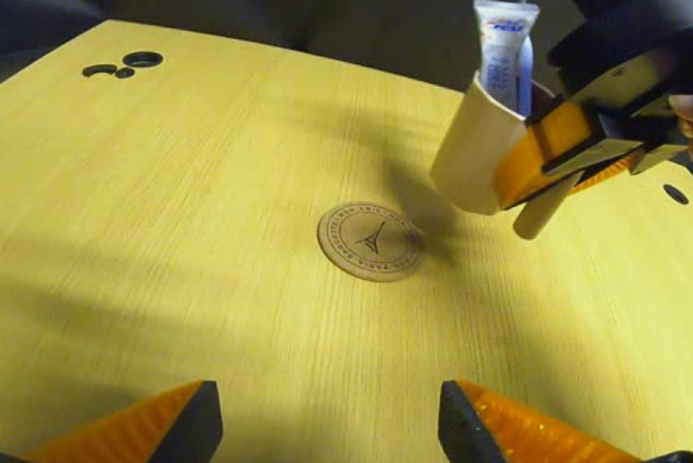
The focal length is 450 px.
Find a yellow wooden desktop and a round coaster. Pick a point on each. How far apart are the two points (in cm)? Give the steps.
Yellow wooden desktop: at (115, 241), depth ≈ 30.0 cm
Round coaster: at (370, 241), depth ≈ 36.9 cm
Offset in the image plane ≈ 19.2 cm
Depth offset = 36.9 - 30.0 = 6.9 cm
Straight-line distance = sqrt(offset in the image plane^2 + depth offset^2) = sqrt(19.2^2 + 6.9^2) = 20.4 cm
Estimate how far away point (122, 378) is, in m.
0.221
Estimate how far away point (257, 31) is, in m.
0.601
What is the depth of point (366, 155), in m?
0.470
